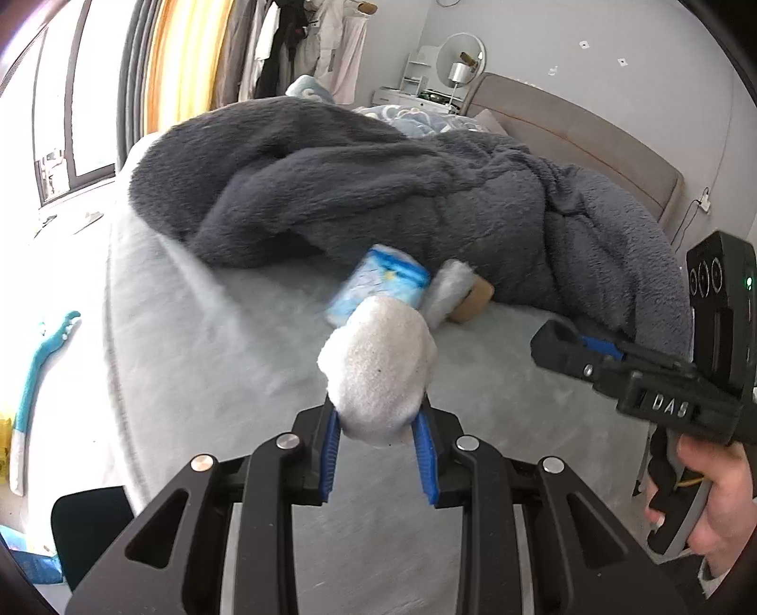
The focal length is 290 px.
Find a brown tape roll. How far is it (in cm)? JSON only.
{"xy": [475, 300], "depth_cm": 25.4}
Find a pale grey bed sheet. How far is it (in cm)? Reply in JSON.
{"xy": [213, 360], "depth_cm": 17.4}
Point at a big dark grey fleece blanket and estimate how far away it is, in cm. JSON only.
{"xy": [402, 189], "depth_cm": 23.9}
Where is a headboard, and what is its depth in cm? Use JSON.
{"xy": [591, 142], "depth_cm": 114.9}
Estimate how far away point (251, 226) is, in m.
0.206
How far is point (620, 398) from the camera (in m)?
0.105
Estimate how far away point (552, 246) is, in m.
0.336
